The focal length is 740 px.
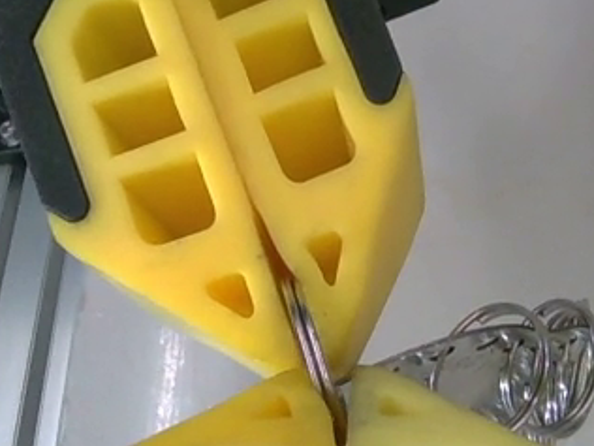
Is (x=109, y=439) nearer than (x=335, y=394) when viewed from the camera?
No

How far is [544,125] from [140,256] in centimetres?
27.3

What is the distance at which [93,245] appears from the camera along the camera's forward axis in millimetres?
98

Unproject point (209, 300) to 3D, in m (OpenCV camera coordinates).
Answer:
(-0.011, 0.010, 0.096)

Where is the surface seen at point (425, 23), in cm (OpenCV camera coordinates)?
(6.7, -10.4, 37.5)

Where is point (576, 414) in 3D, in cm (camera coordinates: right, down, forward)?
(9.8, 6.7, 26.1)

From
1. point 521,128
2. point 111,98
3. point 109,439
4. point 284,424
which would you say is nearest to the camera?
point 284,424

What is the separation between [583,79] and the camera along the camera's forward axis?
0.338 m

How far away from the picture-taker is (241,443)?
75 mm

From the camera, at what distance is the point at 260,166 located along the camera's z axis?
0.097 metres

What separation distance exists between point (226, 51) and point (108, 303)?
24.9cm

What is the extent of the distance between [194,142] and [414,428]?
1.78 inches

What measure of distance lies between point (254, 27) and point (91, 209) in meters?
0.032

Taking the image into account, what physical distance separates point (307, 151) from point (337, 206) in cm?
1.2

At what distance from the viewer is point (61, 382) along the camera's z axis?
317 millimetres

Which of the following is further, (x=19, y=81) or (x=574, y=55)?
(x=574, y=55)

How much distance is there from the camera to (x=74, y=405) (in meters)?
0.310

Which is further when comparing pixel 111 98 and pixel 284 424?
pixel 111 98

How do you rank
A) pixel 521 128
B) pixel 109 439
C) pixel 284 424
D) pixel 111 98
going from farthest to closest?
pixel 521 128 → pixel 109 439 → pixel 111 98 → pixel 284 424

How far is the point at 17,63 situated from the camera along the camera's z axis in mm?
101

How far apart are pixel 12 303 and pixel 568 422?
0.780 ft

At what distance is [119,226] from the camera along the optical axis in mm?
97

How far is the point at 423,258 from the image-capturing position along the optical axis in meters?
0.310
